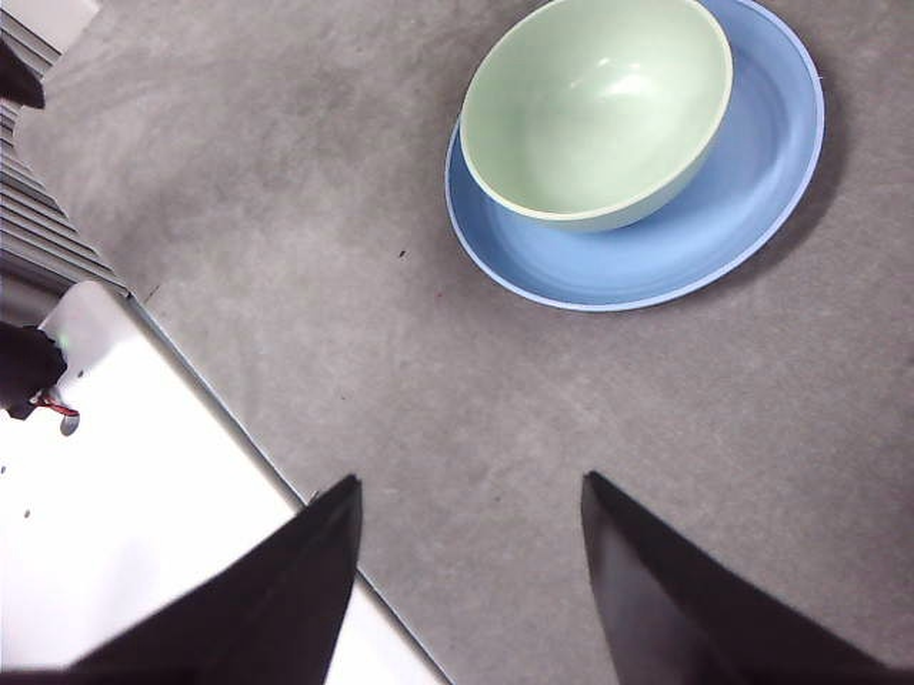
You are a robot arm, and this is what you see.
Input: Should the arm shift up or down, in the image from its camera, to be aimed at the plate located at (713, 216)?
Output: Up.
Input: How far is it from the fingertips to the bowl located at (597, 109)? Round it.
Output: ~0.31 m.
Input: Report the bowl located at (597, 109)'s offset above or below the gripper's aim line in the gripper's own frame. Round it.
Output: Up by 0.06 m.
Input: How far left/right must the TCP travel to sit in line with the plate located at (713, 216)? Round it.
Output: Right by 0.13 m.
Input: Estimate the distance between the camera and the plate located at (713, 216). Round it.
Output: ~0.34 m.
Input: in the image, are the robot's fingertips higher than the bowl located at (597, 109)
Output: No.
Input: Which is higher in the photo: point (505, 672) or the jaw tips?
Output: The jaw tips.
